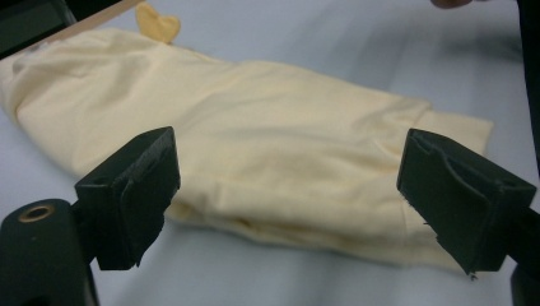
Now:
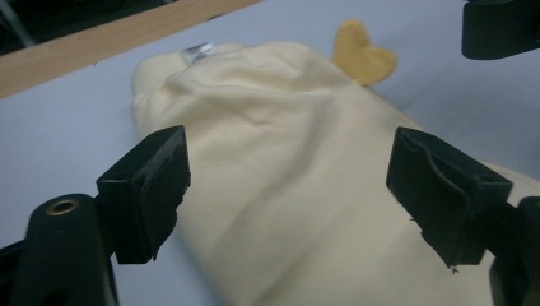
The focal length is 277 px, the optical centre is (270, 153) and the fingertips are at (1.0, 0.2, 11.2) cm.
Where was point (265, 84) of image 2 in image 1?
[83, 53]
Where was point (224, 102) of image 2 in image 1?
[50, 67]
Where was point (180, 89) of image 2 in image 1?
[18, 68]
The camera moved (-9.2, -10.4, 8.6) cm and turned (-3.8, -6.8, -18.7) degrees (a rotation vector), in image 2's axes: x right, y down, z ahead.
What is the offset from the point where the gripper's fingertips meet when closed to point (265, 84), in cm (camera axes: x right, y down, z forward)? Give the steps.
Match in image 1: (83, 53)
Lens distortion: small
Without the rotation = (83, 53) rotated by (3.8, 6.8, 18.7) degrees = (164, -10)
Shift in x = 164 - 265 = -101 px
Pixels from centre = 164 - 270 = -106 px
Depth = (focal length * move right - pixels from centre * move ahead) / shift = (277 * (-9.2) - (-106) * 8.6) / (-101) = (-2548.4 - (-911.6)) / (-101) = -1636.8 / (-101) = 16.2 cm
Right of the camera = (x - centre x) * depth / focal length = (265 - 270) * 16.2 / 277 = -0.3 cm
Down from the camera = (y - centre y) * depth / focal length = (84 - 153) * 16.2 / 277 = -4.0 cm
Offset = (right, down, depth) - fingertips = (-0.3, -4.0, 16.2) - (1.0, 0.2, 11.2) = (-1.3, -4.2, 5.0) cm
Between the fingers? no
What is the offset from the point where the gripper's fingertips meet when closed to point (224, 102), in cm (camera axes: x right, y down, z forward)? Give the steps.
Match in image 1: (50, 67)
Lens distortion: small
Without the rotation = (50, 67) rotated by (3.8, 6.8, 18.7) degrees = (132, -4)
Shift in y = -4 - 102 = -106 px
Pixels from centre = -4 - 153 = -157 px
Depth = (focal length * move down - pixels from centre * move ahead) / shift = (277 * (-10.4) - (-157) * 8.6) / (-106) = (-2880.8 - (-1350.2)) / (-106) = -1530.6 / (-106) = 14.4 cm
Right of the camera = (x - centre x) * depth / focal length = (224 - 270) * 14.4 / 277 = -2.4 cm
Down from the camera = (y - centre y) * depth / focal length = (102 - 153) * 14.4 / 277 = -2.7 cm
Offset = (right, down, depth) - fingertips = (-2.4, -2.7, 14.4) - (1.0, 0.2, 11.2) = (-3.4, -2.9, 3.2) cm
Between the fingers? no
